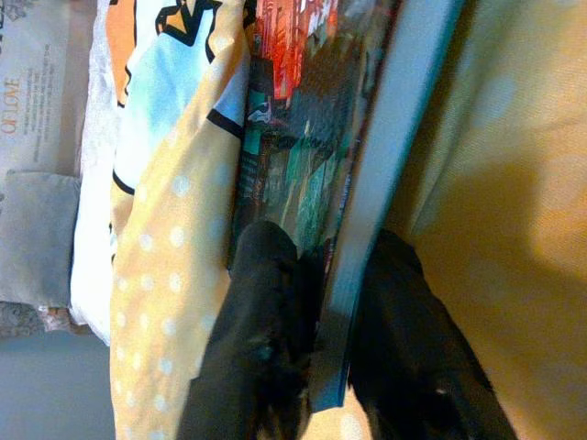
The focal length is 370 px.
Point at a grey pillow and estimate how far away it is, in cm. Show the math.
Pixel: (39, 203)
Opposite edges: (30, 303), (42, 173)
Size in pixels = √((42 − 30)² + (303 − 173)²) = 131 px
Real size ≈ 39.5 cm
Distance = focal length × real size / size in pixels = 370 × 39.5 / 131 = 111.6 cm
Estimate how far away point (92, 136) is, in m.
1.086
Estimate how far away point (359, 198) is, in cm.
6.7
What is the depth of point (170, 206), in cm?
20.5
